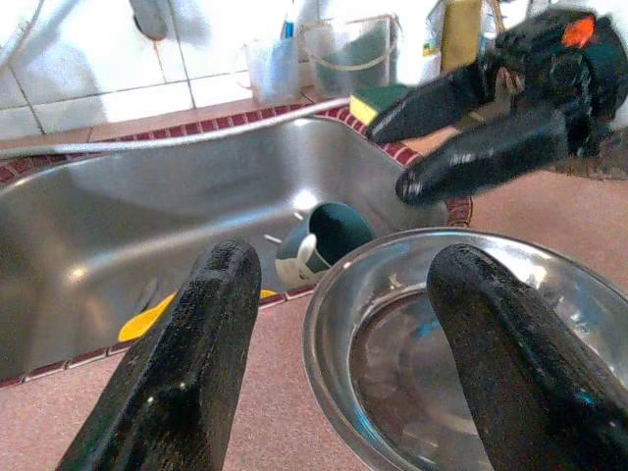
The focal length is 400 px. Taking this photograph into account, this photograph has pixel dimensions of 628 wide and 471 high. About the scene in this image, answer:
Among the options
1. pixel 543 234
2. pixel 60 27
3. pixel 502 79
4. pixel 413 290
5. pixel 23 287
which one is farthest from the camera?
pixel 60 27

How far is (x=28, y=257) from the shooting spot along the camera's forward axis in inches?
16.53

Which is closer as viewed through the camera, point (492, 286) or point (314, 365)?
point (492, 286)

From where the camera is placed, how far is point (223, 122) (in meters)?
0.500

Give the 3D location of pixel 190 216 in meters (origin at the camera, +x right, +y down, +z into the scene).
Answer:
(-0.171, -0.025, 0.534)

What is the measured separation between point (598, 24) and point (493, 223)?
141 mm

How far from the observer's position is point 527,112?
15.3 centimetres

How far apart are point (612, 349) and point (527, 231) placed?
4.24 inches

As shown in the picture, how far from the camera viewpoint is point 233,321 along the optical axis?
0.256ft

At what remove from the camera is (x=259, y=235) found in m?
0.548

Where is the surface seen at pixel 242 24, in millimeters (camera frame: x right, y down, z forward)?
(-98, -277, 518)

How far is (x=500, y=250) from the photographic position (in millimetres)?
219

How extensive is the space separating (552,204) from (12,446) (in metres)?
0.349

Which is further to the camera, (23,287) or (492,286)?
(23,287)

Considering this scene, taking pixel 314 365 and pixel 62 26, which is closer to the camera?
pixel 314 365

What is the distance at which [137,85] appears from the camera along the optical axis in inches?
20.03

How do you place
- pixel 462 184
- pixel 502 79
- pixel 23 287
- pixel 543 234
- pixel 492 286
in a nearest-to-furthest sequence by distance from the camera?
pixel 492 286
pixel 462 184
pixel 502 79
pixel 543 234
pixel 23 287

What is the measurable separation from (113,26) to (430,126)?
1.408 feet

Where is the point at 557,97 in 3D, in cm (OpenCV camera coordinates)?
(9.3, -5.3, 15.3)

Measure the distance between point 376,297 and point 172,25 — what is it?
45.3 centimetres

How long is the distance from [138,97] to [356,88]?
283mm

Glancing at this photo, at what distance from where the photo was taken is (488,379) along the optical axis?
0.253 ft

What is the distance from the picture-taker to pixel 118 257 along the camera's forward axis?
50.2 centimetres
